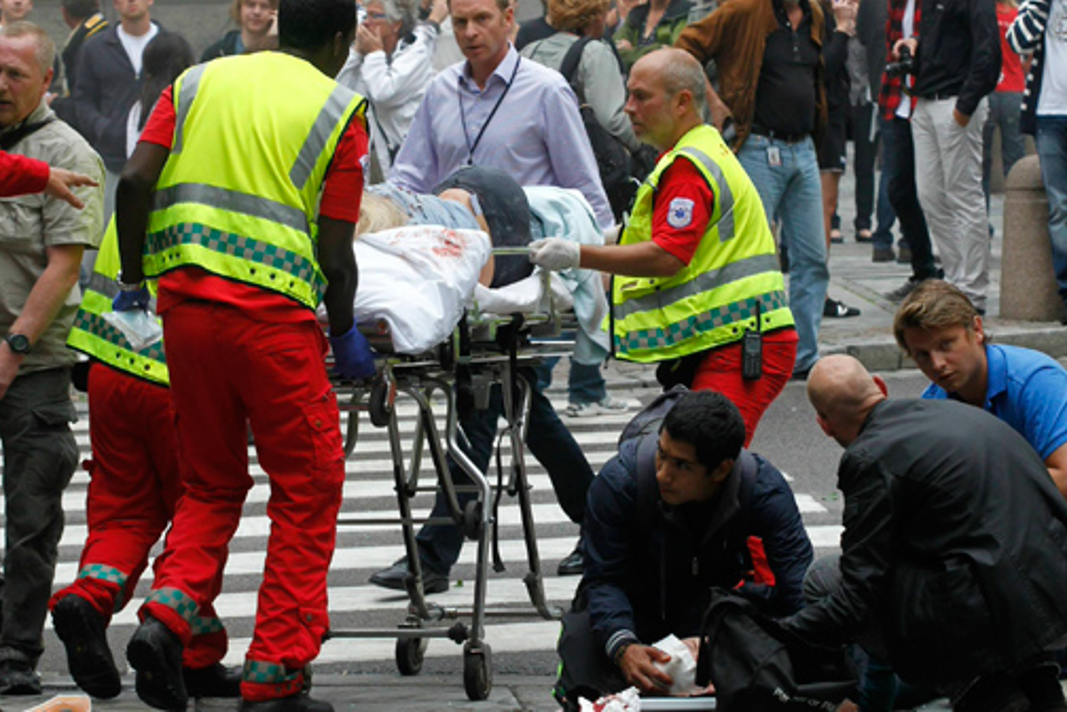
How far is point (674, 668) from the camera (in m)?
11.039
